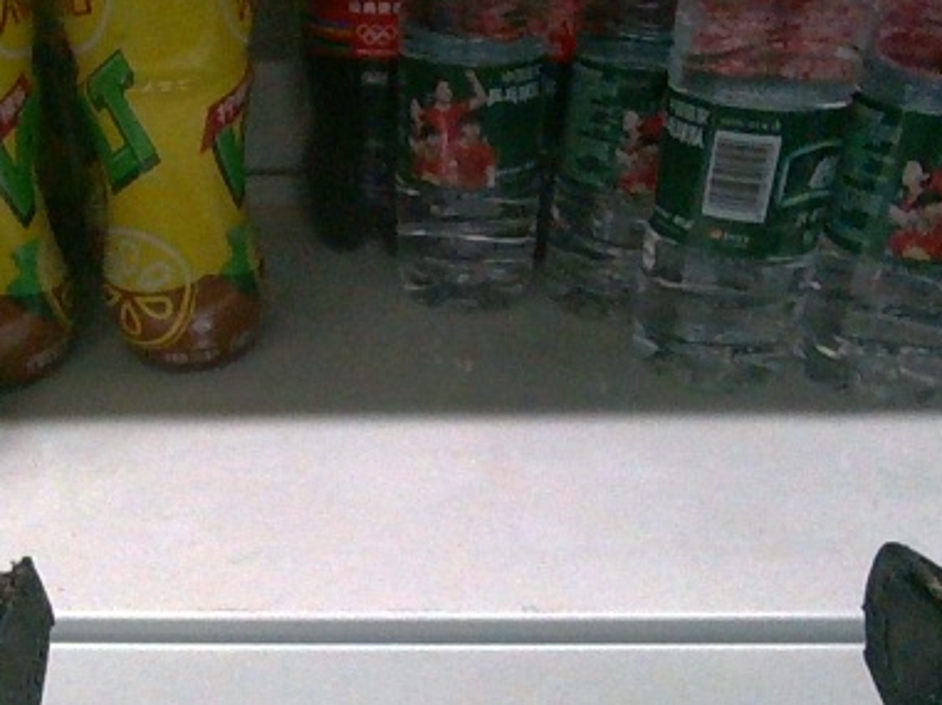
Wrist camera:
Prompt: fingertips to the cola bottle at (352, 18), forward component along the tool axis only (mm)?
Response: Estimated 400 millimeters.

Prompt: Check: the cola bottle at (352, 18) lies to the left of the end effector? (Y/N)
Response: Y.

